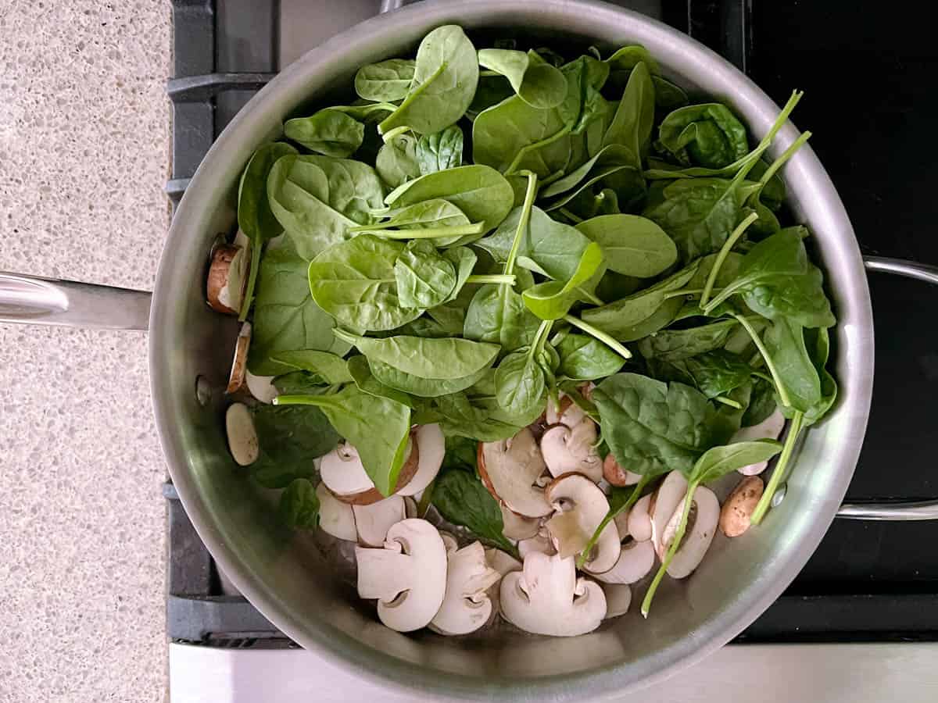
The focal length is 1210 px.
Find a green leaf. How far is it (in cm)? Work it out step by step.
Pixel: (631, 244)
Endpoints: (581, 222), (674, 262)
Size in pixels = √((674 - 581)² + (262 - 222)²) = 101 px
Real size ≈ 4.2 cm
Depth = focal length · real size / size in pixels = 1210 · 4.2 / 101 = 50.3 cm
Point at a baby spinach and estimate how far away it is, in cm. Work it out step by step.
Pixel: (438, 83)
Endpoints: (413, 130), (463, 33)
Size in pixels = √((463 - 413)² + (130 - 33)²) = 109 px
Real size ≈ 4.5 cm
Depth = focal length · real size / size in pixels = 1210 · 4.5 / 109 = 50.0 cm
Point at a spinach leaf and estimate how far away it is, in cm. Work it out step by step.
Pixel: (426, 355)
Endpoints: (334, 332), (493, 360)
Size in pixels = √((493 - 334)² + (360 - 332)²) = 161 px
Real size ≈ 6.8 cm
Depth = focal length · real size / size in pixels = 1210 · 6.8 / 161 = 51.1 cm
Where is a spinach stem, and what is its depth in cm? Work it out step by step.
Pixel: (670, 549)
Endpoints: (642, 617), (697, 482)
Size in pixels = √((697 - 642)² + (617 - 482)²) = 146 px
Real size ≈ 6.5 cm
Depth = focal length · real size / size in pixels = 1210 · 6.5 / 146 = 53.9 cm
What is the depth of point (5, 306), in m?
0.465
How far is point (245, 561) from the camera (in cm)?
51.6
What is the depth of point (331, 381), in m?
0.536
